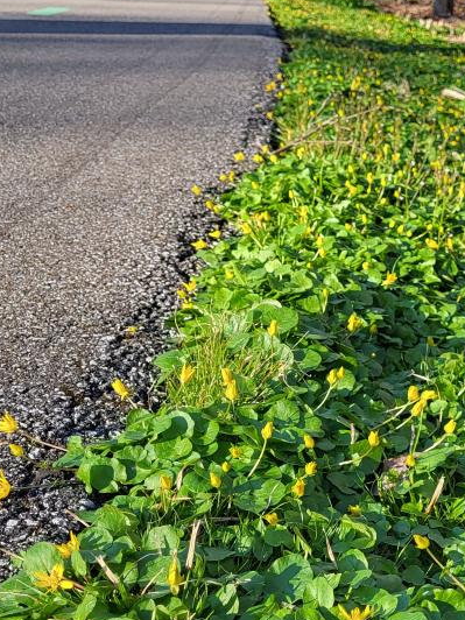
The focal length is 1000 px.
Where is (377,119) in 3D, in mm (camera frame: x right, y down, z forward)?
(995, -1308, 6830)

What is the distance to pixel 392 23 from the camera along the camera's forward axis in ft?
53.8

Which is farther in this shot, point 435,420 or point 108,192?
point 108,192

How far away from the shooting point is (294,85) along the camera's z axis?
7.88 metres

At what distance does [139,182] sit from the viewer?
191 inches

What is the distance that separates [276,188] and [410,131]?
228 centimetres

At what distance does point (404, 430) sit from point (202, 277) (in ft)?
3.46

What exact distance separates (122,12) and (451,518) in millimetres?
11763

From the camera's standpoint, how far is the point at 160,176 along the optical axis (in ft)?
16.3

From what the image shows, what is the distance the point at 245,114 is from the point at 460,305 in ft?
10.2

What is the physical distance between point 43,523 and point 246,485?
481 mm

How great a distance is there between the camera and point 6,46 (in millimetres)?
8721

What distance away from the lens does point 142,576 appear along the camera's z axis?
1964 millimetres

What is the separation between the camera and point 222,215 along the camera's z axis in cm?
444

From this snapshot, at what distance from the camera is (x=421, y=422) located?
2907 mm

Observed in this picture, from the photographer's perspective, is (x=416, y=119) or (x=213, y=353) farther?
(x=416, y=119)

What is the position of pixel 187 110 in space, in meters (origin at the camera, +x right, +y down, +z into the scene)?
(-0.29, -1.31, 6.69)

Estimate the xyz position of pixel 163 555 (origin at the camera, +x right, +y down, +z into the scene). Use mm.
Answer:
(-136, 494, 2038)

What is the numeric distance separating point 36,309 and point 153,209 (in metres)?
1.29

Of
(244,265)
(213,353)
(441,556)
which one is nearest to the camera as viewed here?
(441,556)

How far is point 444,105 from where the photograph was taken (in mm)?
8128

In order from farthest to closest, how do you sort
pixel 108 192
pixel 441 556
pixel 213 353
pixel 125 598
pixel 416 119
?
1. pixel 416 119
2. pixel 108 192
3. pixel 213 353
4. pixel 441 556
5. pixel 125 598

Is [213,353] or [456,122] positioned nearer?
[213,353]
